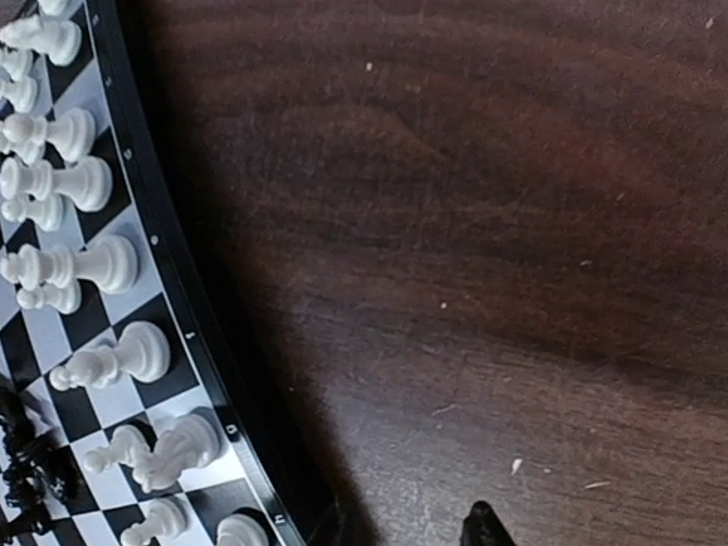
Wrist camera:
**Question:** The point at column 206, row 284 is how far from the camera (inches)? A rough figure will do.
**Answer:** I'd estimate 6 in.

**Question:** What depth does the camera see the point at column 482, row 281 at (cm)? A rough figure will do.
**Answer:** Somewhere near 13 cm.

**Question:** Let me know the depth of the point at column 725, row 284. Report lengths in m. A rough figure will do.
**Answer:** Maybe 0.10 m.

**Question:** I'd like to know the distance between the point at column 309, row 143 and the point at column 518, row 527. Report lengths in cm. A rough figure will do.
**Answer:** ~13 cm

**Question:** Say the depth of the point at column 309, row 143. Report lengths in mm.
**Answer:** I'd say 146 mm.

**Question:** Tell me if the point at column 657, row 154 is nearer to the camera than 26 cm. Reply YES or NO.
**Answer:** YES

